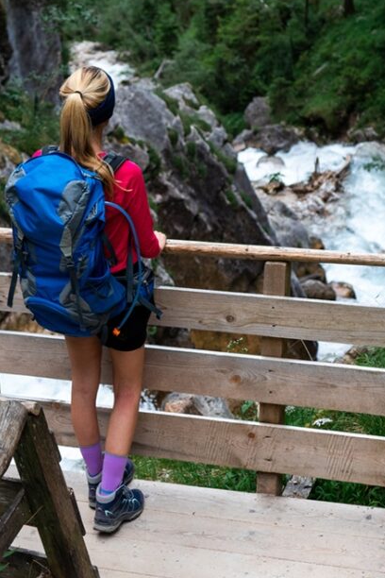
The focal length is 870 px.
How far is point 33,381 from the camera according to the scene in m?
10.2

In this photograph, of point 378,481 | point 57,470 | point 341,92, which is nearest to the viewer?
point 57,470

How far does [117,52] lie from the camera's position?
103 ft

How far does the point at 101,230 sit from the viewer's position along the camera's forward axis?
3.50 metres

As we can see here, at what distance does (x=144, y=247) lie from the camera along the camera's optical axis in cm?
381

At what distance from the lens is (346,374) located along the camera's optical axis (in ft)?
14.2

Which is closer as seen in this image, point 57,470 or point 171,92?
point 57,470

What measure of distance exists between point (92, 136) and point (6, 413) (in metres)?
1.26

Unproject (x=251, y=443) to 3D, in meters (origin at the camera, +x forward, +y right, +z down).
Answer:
(4.54, 0.31, 0.80)

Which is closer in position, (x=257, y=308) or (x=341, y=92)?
(x=257, y=308)

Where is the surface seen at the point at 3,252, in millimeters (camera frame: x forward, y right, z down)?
(11271, -2474, -475)

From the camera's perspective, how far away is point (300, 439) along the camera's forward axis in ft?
14.6

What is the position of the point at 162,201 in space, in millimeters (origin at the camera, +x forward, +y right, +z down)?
(13880, -478, -1401)

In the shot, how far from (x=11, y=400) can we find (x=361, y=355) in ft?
11.6

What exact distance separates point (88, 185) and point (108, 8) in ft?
98.8

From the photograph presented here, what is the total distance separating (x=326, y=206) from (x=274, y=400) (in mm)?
16576

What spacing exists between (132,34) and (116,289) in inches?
1145

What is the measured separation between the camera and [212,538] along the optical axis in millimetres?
4236

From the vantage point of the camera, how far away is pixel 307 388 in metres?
4.38

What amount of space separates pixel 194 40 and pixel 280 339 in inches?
1070

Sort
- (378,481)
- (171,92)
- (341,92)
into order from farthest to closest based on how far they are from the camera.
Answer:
1. (341,92)
2. (171,92)
3. (378,481)

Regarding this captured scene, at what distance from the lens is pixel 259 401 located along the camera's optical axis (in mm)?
4503

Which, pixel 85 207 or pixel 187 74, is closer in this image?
pixel 85 207
